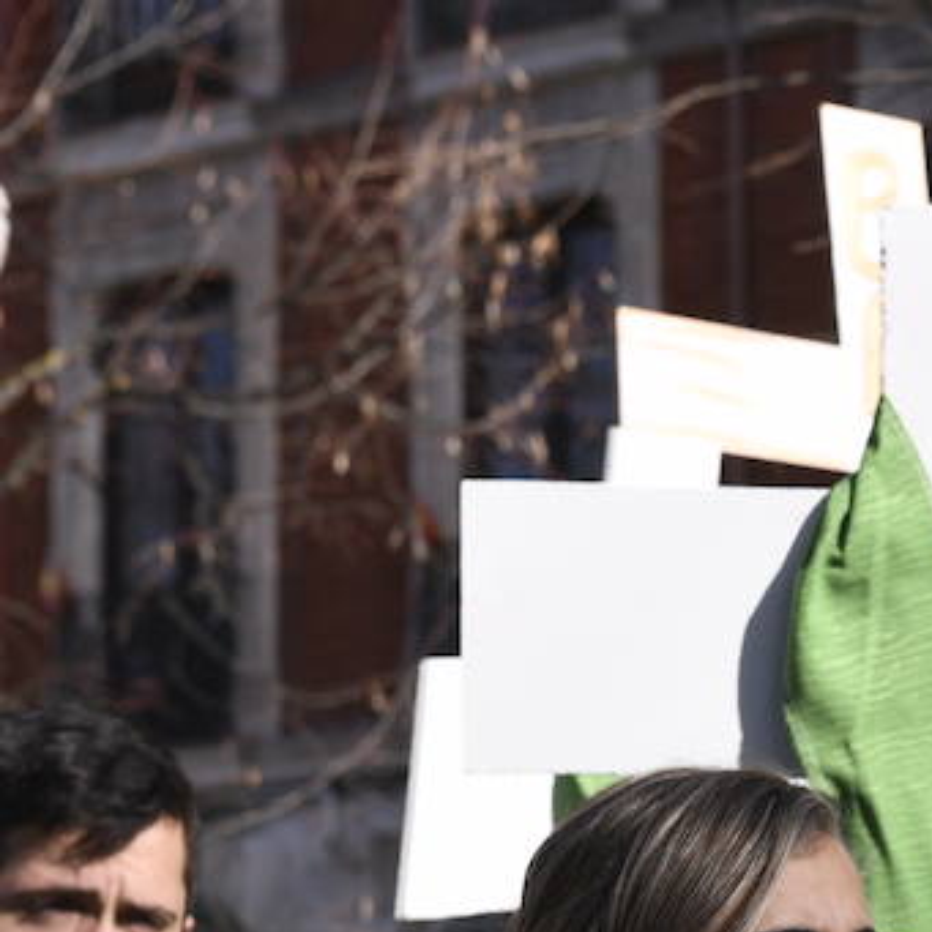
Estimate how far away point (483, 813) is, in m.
8.28
